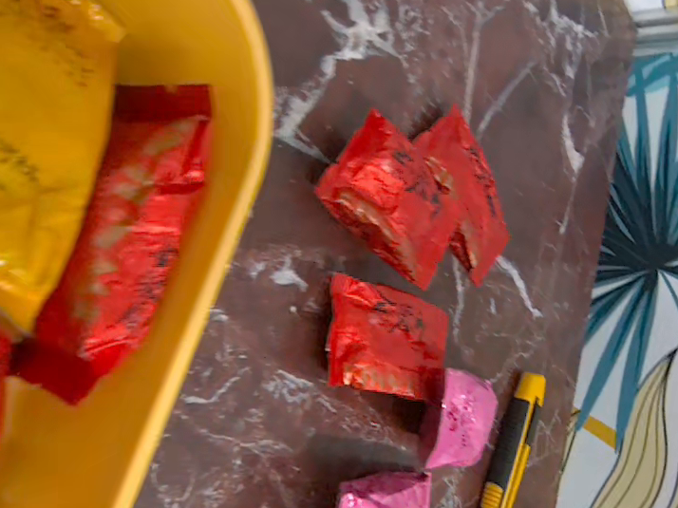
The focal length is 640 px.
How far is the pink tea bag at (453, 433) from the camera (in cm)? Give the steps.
Physical size ≈ 5.4 cm
Edges: (443, 466), (473, 375)
Apparent size = √((473 − 443)² + (466 − 375)²) = 96 px
Depth = focal length × physical size / apparent size = 640 × 5.4 / 96 = 36.0 cm
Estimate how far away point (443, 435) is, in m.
0.368
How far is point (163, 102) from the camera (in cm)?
20.7
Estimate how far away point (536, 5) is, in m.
0.521
